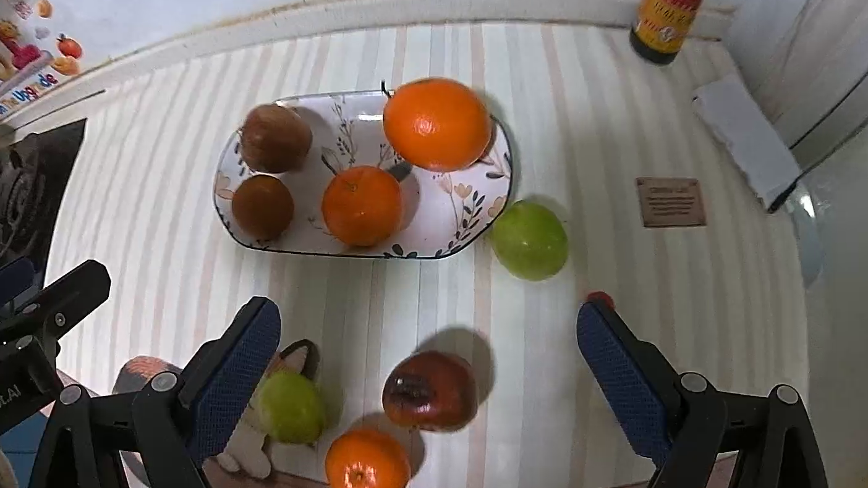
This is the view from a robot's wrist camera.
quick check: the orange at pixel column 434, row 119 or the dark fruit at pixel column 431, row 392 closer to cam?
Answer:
dark fruit
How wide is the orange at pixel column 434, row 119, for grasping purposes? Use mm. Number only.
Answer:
84
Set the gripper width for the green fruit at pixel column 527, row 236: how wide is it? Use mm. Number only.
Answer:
59
